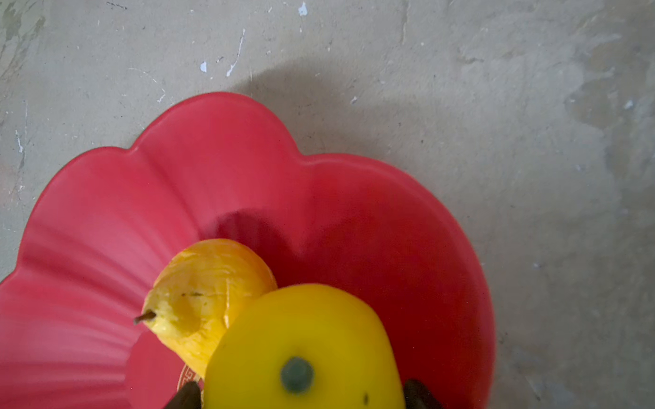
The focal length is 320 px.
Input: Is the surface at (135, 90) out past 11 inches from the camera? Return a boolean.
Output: false
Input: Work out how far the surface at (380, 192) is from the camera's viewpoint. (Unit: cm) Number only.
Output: 10.2
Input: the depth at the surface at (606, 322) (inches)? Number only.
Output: 4.8
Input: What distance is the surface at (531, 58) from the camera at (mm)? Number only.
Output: 148
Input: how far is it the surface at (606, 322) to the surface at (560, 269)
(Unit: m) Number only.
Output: 0.021
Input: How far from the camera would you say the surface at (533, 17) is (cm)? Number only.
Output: 15.2
